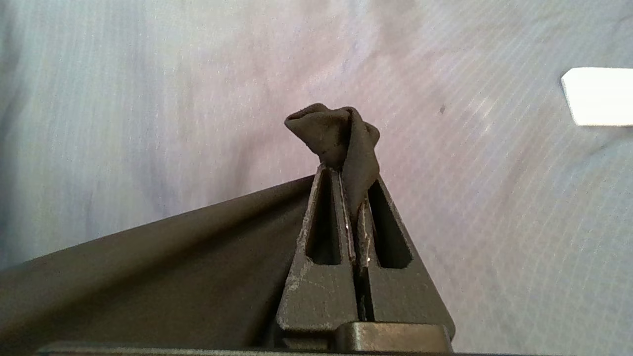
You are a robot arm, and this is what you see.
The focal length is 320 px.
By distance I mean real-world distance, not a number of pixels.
The Euclidean distance from the spot at 86,133 to the spot at 281,39 measures 16.3 centimetres.
The distance separating the spot at 21,162 and the spot at 207,101 is roughly 12.7 centimetres.
The spot at 21,162 appears at a camera distance of 21.1 centimetres.
